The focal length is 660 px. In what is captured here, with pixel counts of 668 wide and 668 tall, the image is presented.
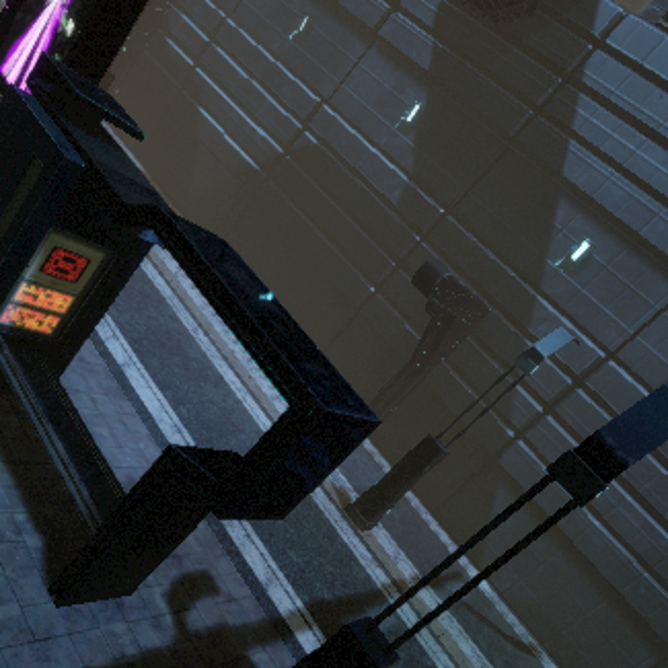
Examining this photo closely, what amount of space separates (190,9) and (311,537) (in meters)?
22.0

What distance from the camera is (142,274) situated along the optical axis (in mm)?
16782

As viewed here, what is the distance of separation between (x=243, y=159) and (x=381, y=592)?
1642 cm

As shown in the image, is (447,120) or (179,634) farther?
(447,120)

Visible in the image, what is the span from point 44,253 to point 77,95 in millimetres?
1803

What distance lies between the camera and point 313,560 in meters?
11.3

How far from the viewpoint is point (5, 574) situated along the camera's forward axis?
628 cm

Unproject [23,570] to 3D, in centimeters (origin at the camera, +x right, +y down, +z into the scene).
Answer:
(-339, 257, 650)

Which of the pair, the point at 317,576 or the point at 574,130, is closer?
the point at 317,576

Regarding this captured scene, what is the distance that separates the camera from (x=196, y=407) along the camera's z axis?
1282 cm

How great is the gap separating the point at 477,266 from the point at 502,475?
18.7 ft

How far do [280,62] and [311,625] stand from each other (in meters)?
20.1

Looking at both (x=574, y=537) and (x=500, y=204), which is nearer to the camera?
(x=574, y=537)

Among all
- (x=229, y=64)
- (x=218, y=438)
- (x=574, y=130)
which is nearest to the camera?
(x=218, y=438)

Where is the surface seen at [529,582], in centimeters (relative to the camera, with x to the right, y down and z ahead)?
(493, 643, 1658)

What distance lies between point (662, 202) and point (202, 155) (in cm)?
1515

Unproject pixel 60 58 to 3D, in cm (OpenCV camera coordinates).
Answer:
(-358, -346, 891)

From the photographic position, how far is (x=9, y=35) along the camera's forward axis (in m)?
9.62

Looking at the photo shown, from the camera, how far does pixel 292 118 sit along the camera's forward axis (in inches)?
915

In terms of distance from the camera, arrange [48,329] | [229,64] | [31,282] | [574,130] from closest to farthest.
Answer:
[31,282]
[48,329]
[574,130]
[229,64]

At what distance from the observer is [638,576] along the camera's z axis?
606 inches

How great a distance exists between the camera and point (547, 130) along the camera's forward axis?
745 inches

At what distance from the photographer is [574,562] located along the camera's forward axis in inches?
640
